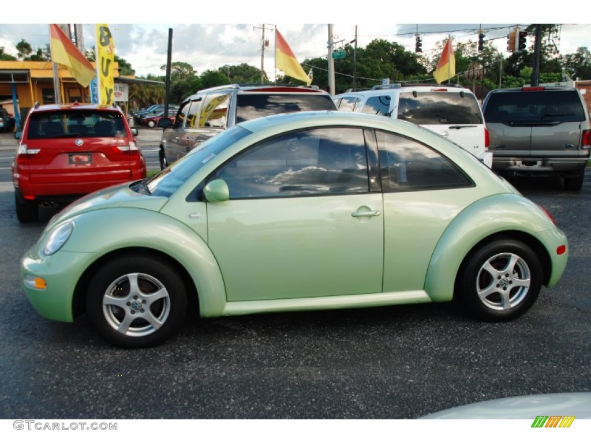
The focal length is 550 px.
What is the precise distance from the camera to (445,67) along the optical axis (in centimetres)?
1839

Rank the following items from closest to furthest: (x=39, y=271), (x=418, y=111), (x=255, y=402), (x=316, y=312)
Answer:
1. (x=255, y=402)
2. (x=39, y=271)
3. (x=316, y=312)
4. (x=418, y=111)

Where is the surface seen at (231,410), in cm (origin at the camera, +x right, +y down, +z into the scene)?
(-35, 104, 301)

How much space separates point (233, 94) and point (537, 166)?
5.70 meters

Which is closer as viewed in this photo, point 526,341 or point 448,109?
point 526,341

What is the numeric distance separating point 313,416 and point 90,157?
5.88 meters

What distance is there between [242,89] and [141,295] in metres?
5.02

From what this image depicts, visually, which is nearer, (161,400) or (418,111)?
(161,400)

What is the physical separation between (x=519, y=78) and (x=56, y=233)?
222 feet

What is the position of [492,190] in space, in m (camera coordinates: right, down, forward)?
(1.49, -0.23, 4.18)

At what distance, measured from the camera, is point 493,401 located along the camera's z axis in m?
2.00

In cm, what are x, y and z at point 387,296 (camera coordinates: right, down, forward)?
(67, 54, 399)

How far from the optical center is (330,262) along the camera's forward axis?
151 inches

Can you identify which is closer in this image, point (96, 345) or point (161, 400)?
point (161, 400)

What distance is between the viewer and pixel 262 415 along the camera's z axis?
2973mm

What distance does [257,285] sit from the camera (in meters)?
3.79

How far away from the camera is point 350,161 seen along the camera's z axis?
399 cm

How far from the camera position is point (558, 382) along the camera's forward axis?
3299 mm

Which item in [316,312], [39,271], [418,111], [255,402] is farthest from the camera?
[418,111]

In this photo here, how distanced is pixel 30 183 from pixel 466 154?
5.85 meters

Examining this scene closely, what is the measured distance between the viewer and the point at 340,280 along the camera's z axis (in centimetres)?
388

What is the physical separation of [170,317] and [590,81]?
148 feet

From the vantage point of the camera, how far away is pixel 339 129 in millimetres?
4023
